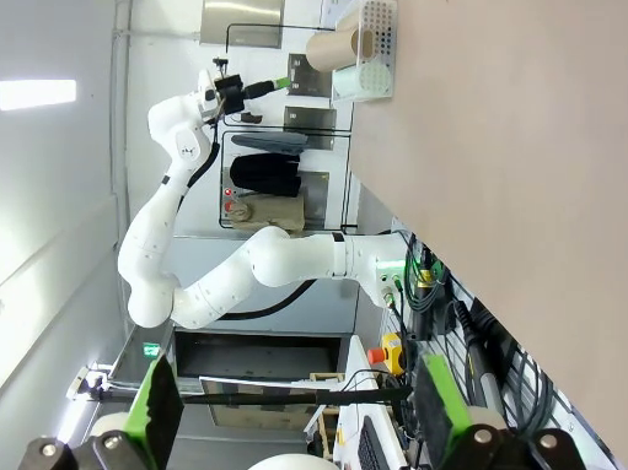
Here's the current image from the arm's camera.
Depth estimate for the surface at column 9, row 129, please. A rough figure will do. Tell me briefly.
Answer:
Looks like 2.0 metres.
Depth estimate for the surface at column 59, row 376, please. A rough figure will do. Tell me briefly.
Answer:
Looks like 2.9 metres.
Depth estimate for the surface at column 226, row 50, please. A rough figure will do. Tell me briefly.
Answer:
Looks like 3.9 metres.
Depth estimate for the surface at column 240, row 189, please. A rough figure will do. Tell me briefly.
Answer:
Looks like 4.3 metres.
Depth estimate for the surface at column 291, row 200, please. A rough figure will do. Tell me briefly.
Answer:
Looks like 4.2 metres.
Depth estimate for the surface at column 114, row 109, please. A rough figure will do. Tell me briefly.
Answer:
Looks like 3.7 metres.
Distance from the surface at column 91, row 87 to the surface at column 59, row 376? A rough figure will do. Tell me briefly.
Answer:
Around 2.3 metres.
